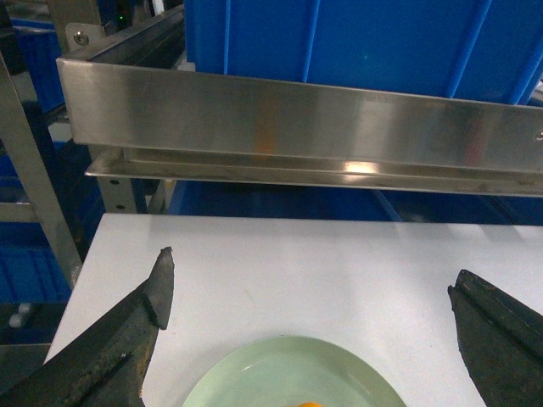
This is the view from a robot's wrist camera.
Q1. Is pixel [75, 314] less than 0.12 m out from the lens? Answer yes or no.
A1. No

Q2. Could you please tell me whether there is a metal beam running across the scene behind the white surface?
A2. Yes, a shiny metal beam runs across the scene behind the white surface.

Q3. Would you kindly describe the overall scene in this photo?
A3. A pale green round plate rests on a white tabletop, with a small part of something orange visible on it at the bottom edge of the view. Two dark gripper fingers reach in from the left and right. Behind the table are shiny metal beams and blue panels or containers.

Q4. Camera distance of pixel [190, 306]?
A4. Around 0.321 m.

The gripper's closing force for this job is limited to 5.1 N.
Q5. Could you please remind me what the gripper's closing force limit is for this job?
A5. The gripper's closing force is limited to 5.1 N.

Q6. Where along the depth axis is pixel [277, 274], counting from the camera?
A6. The camera is 0.362 m from pixel [277, 274].

Q7. Compute the depth difference, the pale-green round plate at [254, 373] minus pixel [159, 300].
A7. The pale-green round plate at [254, 373] is 0.185 m farther back.

